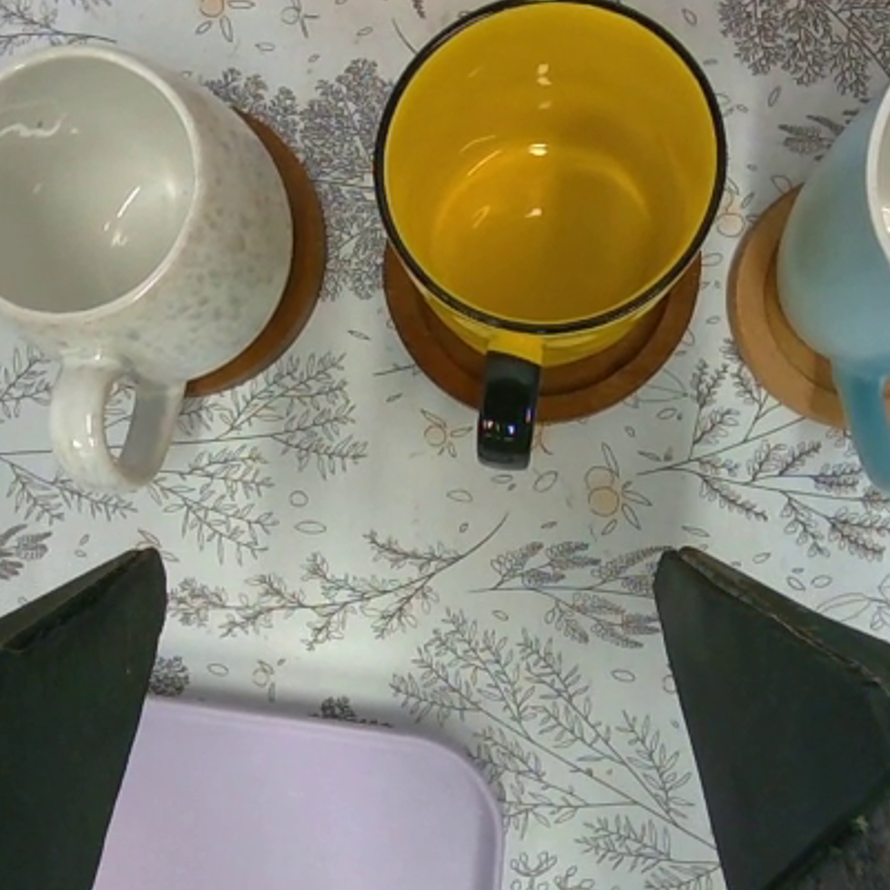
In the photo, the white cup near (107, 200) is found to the left of the gripper.
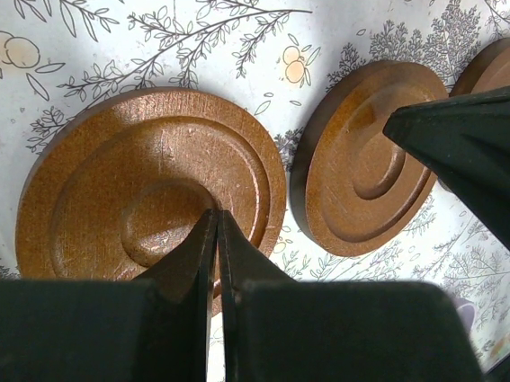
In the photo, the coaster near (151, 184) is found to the left of the gripper.
